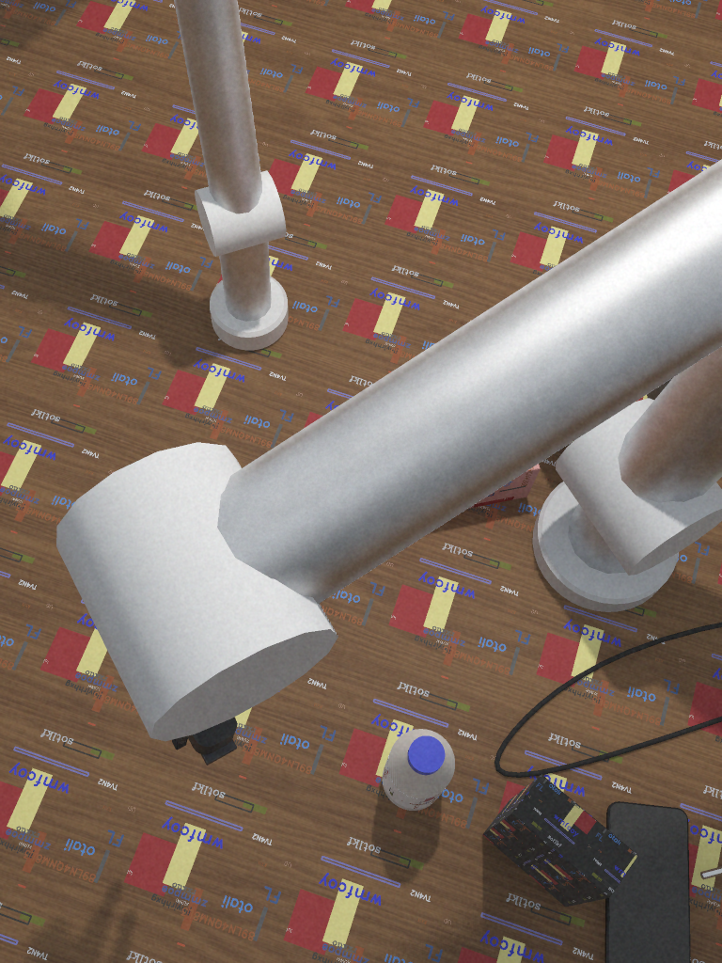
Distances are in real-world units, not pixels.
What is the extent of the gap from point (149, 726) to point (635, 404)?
0.571m

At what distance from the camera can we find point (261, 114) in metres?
1.338

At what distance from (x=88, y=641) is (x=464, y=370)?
2.114 feet

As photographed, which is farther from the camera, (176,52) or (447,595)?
(176,52)

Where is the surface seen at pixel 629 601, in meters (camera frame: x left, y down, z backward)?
(-0.261, 0.117, -1.079)

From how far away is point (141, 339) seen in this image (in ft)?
3.963

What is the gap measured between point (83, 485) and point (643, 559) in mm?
562

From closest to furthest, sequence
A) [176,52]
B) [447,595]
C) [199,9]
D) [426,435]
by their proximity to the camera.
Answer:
[426,435] → [199,9] → [447,595] → [176,52]

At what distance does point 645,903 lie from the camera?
3.256 ft

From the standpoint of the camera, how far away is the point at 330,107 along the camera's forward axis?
1.346 metres

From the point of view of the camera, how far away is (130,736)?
1.039m

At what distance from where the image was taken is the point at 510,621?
3.608 ft

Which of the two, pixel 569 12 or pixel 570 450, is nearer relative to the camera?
pixel 570 450

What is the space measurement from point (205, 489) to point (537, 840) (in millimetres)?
470

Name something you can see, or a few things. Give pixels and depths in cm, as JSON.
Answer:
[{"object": "box", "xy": [560, 844], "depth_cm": 86.2}]

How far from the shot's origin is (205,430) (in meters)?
1.168

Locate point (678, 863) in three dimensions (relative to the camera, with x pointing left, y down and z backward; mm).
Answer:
(-288, 347, -1007)

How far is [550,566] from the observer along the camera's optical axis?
1.090 meters
